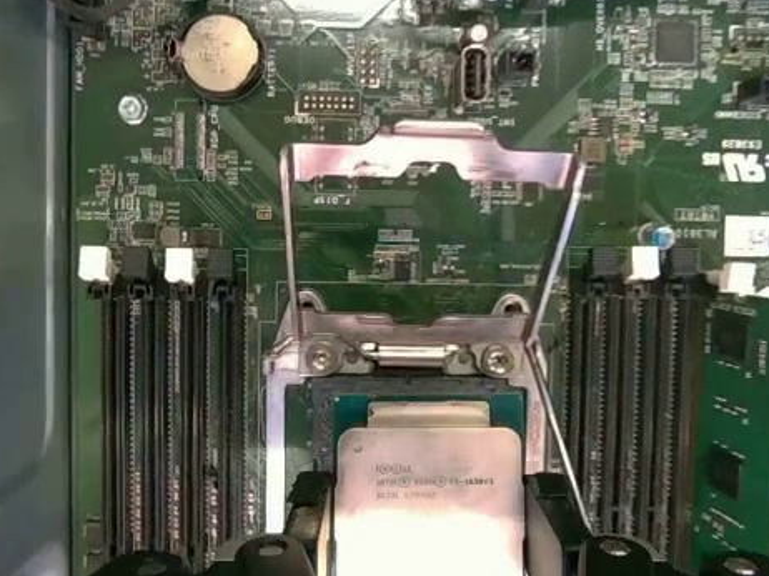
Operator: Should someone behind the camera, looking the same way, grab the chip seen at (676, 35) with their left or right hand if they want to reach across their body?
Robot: left
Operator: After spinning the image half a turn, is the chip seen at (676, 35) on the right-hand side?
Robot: no
